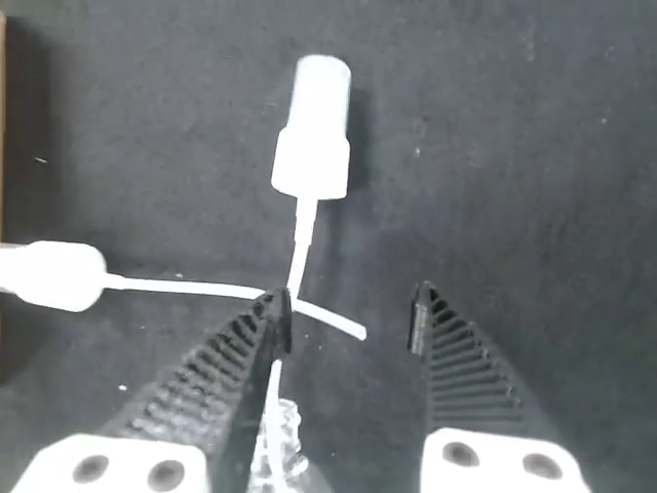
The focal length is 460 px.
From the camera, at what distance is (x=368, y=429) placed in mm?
150

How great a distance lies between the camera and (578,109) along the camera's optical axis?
14.3 cm

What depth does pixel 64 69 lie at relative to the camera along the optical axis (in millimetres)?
182

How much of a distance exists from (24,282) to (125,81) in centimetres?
8.2

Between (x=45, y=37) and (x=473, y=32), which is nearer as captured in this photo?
(x=473, y=32)

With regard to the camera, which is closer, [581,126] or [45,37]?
[581,126]

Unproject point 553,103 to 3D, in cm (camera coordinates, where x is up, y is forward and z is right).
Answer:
(4.3, 14.4, 7.2)

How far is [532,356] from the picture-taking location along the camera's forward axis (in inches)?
5.57

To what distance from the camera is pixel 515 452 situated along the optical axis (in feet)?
0.248

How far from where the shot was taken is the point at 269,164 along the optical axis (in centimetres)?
16.2

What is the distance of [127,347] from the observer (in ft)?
0.555

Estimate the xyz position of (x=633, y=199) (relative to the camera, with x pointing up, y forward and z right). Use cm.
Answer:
(1.2, 13.8, 9.3)

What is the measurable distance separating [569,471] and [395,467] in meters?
0.084

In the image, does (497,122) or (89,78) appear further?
(89,78)

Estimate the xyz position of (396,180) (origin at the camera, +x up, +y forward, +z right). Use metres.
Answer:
(0.020, 0.153, 0.025)

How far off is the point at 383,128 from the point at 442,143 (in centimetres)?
2.0

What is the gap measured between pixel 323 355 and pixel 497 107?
98 millimetres

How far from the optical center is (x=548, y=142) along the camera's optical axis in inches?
5.67

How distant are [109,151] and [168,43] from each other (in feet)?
0.150

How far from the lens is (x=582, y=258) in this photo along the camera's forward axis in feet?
0.460

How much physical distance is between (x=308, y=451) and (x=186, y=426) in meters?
0.080
